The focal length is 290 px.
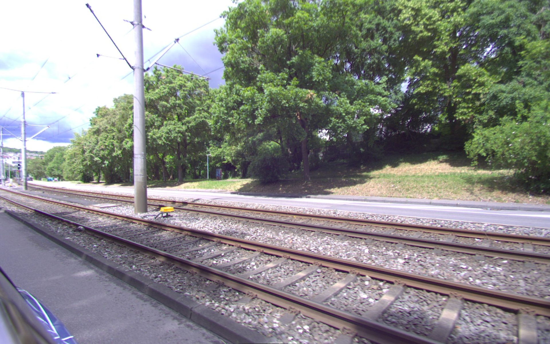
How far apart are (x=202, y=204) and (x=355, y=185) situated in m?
9.58

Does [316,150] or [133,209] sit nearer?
[133,209]

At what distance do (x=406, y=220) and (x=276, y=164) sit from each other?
14784 mm

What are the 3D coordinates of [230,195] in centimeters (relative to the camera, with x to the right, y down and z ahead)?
(-301, 177, 2131)

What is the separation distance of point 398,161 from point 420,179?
8.92 metres

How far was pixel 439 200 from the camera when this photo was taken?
1336 centimetres

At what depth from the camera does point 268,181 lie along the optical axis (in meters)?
22.6

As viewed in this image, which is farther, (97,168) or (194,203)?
(97,168)

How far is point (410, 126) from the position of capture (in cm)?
2601

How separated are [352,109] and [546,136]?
8128 mm

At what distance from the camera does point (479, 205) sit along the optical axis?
11536mm

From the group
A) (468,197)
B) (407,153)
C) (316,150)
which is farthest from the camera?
(316,150)

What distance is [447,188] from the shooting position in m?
14.3

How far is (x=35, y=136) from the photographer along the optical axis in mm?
32214

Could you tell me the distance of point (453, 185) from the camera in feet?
47.4

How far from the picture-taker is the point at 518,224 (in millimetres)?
7482

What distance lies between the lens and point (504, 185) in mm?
13119

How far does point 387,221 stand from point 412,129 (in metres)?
21.0

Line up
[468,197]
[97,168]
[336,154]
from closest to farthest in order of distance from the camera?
[468,197]
[336,154]
[97,168]

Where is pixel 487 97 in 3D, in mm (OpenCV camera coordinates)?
(13790, -4528, 18198)

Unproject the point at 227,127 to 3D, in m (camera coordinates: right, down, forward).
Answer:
(-2.70, -2.63, 17.92)

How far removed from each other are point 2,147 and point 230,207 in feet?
210

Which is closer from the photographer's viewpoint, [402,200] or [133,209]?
[133,209]
